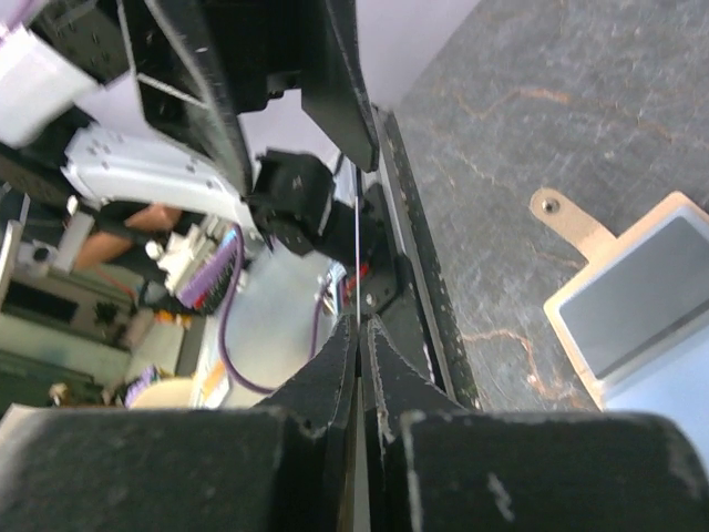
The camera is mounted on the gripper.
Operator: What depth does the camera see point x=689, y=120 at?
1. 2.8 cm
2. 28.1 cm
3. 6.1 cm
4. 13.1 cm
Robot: 2. 28.1 cm
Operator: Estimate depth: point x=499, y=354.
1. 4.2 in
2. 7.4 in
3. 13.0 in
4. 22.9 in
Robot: 3. 13.0 in
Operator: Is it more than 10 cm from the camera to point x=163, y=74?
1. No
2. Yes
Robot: 2. Yes
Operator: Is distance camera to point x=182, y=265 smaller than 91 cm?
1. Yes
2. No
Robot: 2. No
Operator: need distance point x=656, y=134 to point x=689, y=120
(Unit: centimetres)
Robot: 1.9 cm
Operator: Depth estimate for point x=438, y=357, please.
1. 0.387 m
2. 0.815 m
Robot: 1. 0.387 m
